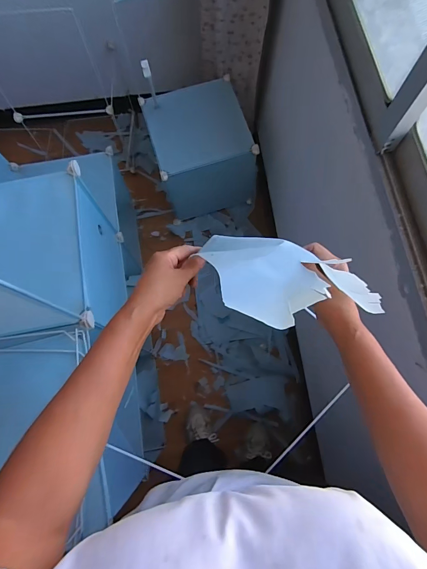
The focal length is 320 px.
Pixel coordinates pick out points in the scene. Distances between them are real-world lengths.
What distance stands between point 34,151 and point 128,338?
179.5cm

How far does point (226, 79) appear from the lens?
1270 mm

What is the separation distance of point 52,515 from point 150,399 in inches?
40.83

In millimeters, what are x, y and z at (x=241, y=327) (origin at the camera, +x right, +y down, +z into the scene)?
(116, 178, 1339)

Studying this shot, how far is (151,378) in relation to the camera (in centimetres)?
131.3

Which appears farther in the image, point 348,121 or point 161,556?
point 348,121

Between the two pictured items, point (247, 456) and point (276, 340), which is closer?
point (247, 456)

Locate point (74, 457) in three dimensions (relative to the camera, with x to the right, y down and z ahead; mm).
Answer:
(-124, 154, 287)

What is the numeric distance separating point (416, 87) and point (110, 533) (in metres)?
0.65

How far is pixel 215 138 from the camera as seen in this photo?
3.987 feet

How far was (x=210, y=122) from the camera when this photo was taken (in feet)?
4.03

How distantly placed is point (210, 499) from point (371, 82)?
2.255 feet

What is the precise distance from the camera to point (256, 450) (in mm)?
1149

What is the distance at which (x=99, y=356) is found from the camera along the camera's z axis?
328 mm

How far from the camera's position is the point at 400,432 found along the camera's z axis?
32.7 centimetres

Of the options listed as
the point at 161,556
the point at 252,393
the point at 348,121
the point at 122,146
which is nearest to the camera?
the point at 161,556

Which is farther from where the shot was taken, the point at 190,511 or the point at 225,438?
the point at 225,438

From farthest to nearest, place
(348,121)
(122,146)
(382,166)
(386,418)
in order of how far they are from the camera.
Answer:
(122,146), (348,121), (382,166), (386,418)

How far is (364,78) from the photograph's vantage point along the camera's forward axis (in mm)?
602

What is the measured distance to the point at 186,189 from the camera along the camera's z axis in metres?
1.28

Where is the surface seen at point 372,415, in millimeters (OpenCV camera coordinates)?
(173, 143, 351)

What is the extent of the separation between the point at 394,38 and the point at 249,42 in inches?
23.53

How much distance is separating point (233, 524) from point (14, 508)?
171 millimetres
